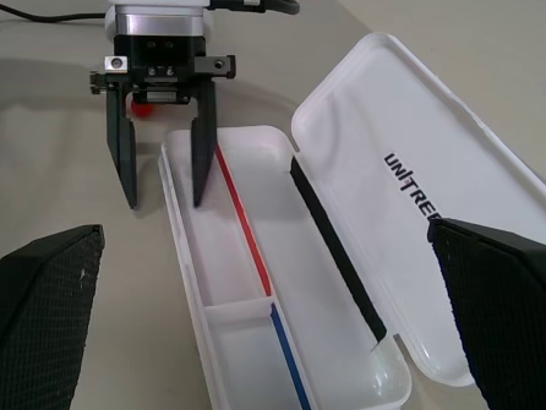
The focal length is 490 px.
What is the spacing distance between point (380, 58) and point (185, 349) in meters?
0.21

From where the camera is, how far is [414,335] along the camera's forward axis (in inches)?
9.88

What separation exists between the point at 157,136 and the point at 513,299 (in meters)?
0.29

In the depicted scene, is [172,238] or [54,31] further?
[54,31]

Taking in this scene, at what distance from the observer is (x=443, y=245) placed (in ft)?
0.33

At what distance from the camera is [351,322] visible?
0.25 meters

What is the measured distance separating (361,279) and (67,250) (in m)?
0.21

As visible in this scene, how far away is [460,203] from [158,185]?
0.18m

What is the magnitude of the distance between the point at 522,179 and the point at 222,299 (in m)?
0.16

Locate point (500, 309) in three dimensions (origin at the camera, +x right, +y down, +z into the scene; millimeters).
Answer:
(36, 17, 80)

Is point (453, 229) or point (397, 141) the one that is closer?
point (453, 229)

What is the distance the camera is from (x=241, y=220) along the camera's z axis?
0.960ft

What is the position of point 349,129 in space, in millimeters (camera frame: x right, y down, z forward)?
(48, -49, 313)

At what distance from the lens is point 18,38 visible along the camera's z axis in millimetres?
398

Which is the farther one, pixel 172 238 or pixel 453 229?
pixel 172 238

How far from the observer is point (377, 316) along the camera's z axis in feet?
0.84

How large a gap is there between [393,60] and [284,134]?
3.36 inches

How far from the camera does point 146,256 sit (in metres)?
0.27

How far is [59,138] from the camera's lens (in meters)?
0.32

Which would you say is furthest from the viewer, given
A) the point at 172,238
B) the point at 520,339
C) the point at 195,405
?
the point at 172,238

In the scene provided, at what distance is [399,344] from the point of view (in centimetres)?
25.2

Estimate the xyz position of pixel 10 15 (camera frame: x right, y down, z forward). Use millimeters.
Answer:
(-243, -176, 420)

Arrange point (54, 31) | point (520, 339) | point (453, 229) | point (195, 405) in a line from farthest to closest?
1. point (54, 31)
2. point (195, 405)
3. point (453, 229)
4. point (520, 339)
